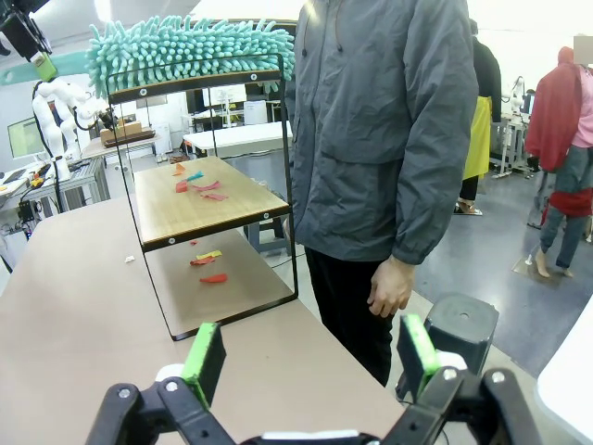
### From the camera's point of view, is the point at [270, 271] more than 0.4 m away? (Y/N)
Y

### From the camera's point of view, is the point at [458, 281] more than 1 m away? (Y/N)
Y

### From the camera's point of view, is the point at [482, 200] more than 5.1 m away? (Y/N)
N

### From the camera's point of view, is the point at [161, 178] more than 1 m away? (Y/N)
N

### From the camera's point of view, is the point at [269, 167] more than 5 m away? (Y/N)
N

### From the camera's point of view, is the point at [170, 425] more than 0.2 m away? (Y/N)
N

